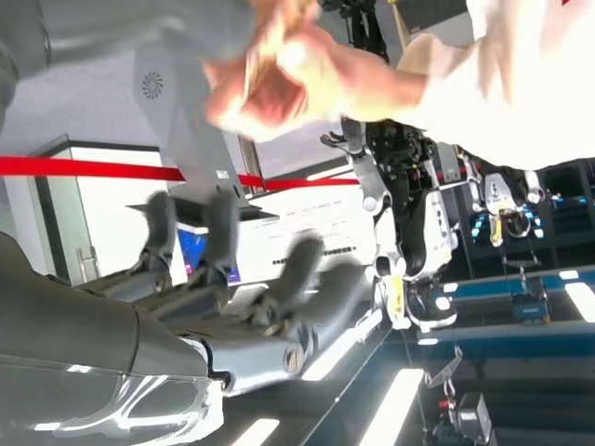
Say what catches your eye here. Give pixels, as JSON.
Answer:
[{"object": "ID card", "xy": [267, 41]}]

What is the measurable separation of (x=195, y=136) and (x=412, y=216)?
41.22 inches

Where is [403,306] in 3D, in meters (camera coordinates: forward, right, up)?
(1.989, 0.506, -0.404)

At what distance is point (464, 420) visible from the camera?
187.1cm

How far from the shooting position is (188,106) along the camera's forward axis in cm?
130.3

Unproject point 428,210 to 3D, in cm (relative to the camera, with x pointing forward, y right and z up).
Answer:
(185.2, 57.9, 5.6)

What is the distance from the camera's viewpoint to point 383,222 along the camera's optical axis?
5.762ft

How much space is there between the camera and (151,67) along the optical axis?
133.3cm

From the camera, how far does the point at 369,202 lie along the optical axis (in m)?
1.756

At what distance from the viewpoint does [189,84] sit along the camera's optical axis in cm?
130.6

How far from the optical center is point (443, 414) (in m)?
1.996

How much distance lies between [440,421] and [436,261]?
801 millimetres

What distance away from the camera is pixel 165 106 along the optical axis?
1322mm
